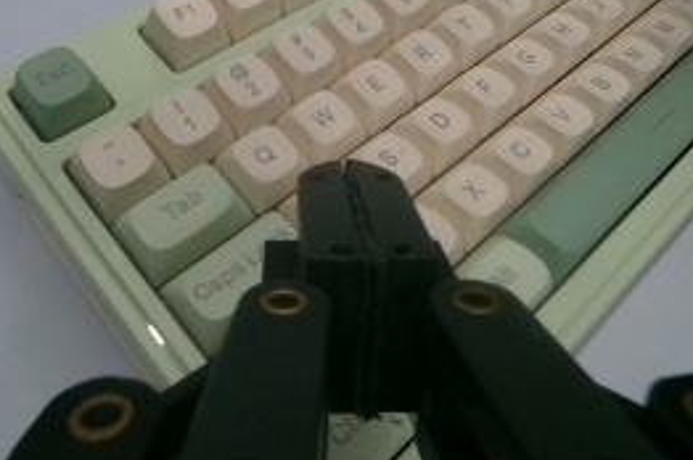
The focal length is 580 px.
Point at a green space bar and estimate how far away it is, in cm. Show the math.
Pixel: (572, 210)
Edges: (612, 125), (659, 172)
Span in the image = sqrt((659 - 612)**2 + (172 - 125)**2) = 66 px
Real span ~ 1.6 cm
Depth = focal length * real span / span in the image = 580 * 1.6 / 66 = 14.1 cm
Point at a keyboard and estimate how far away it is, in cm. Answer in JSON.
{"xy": [554, 62], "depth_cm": 16.2}
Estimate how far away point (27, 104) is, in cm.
13.8
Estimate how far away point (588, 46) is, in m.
0.172
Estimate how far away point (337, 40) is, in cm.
15.8
